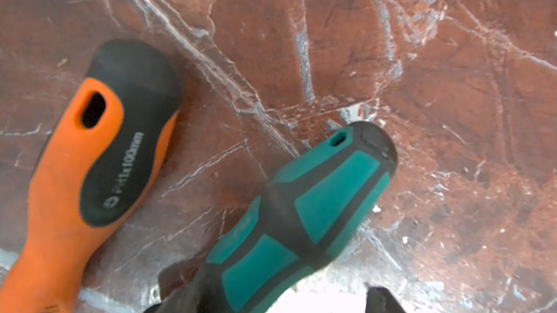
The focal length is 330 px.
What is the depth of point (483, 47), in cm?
11.8
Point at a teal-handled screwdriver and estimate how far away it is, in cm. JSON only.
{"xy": [300, 223], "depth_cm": 9.4}
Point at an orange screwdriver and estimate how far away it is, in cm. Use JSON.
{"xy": [100, 161], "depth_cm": 8.6}
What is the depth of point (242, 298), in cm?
9.7
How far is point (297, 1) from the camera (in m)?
0.11
